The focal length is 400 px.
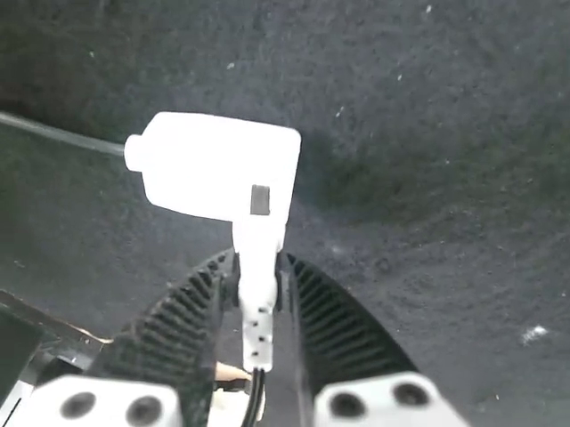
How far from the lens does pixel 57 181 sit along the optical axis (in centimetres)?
16.3

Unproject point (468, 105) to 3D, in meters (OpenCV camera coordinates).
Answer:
(0.054, -0.029, 0.117)

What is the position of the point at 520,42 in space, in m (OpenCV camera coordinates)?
(0.062, -0.042, 0.104)

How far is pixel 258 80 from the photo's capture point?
0.398 feet

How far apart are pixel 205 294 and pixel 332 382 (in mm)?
43

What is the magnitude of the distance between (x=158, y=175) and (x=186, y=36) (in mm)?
43

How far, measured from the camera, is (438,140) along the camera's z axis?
0.13m

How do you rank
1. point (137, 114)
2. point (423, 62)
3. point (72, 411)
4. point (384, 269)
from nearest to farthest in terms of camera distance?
point (72, 411)
point (423, 62)
point (137, 114)
point (384, 269)

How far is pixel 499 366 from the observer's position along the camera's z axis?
0.21 metres

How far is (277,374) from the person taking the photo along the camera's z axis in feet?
0.81

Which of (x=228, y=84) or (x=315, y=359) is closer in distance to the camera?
(x=315, y=359)

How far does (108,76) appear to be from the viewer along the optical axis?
12.8cm

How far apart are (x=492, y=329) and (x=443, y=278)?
0.04 metres

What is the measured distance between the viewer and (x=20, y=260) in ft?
0.67

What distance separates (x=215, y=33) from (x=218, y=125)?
0.088 ft

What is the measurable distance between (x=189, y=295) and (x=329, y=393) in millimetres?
47

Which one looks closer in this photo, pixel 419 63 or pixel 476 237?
pixel 419 63

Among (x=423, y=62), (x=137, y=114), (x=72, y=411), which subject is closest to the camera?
(x=72, y=411)

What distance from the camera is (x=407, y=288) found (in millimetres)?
175

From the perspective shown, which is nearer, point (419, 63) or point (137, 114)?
point (419, 63)

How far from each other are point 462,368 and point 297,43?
18.7cm

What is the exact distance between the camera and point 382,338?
92 mm

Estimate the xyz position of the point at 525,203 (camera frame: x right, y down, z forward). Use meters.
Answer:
(0.083, -0.001, 0.136)
